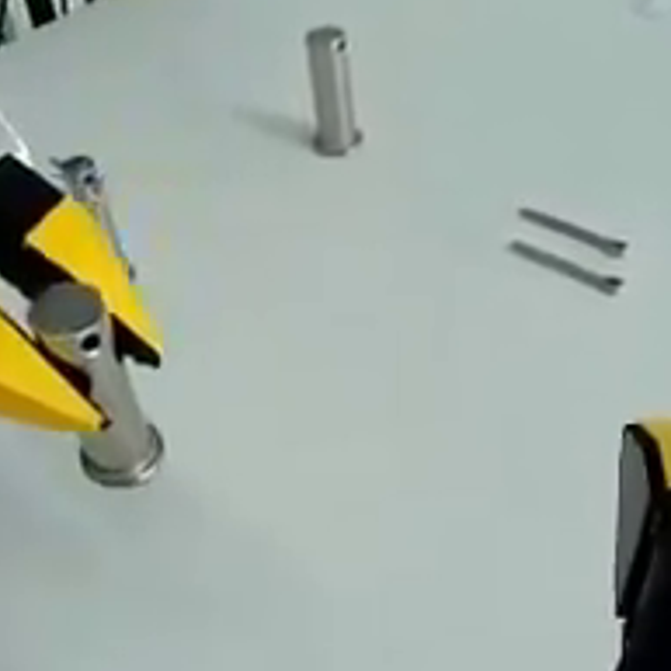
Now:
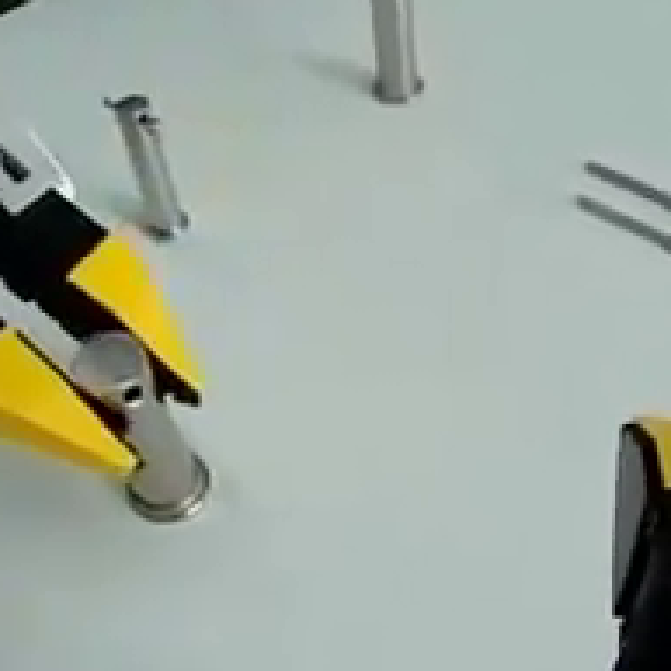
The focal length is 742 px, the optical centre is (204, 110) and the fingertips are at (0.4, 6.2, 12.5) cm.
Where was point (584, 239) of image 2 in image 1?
[524, 282]
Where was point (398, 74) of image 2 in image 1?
[336, 128]
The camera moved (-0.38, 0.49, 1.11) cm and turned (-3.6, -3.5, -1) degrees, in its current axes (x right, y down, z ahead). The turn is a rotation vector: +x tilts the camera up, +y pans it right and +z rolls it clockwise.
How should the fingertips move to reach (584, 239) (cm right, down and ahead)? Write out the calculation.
Same point in image 1: (524, 282)
Lens distortion: too large to triangulate
Depth by eye ~ 25.4 cm
Right of the camera ~ 14.5 cm
Down from the camera ~ 4.9 cm
From the fingertips = (right, down, depth) - fingertips = (14.5, 4.9, 25.4) - (0.4, 6.2, 12.5) = (14.1, -1.3, 12.9) cm
Would closing now pinch that exact spot? no
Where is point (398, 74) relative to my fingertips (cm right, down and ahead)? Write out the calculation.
Same point in image 1: (336, 128)
Lens distortion: too large to triangulate
Depth by eye ~ 35.7 cm
Right of the camera ~ 9.6 cm
Down from the camera ~ -1.8 cm
From the fingertips = (right, down, depth) - fingertips = (9.6, -1.8, 35.7) - (0.4, 6.2, 12.5) = (9.2, -8.0, 23.2) cm
Would closing now pinch that exact spot? no
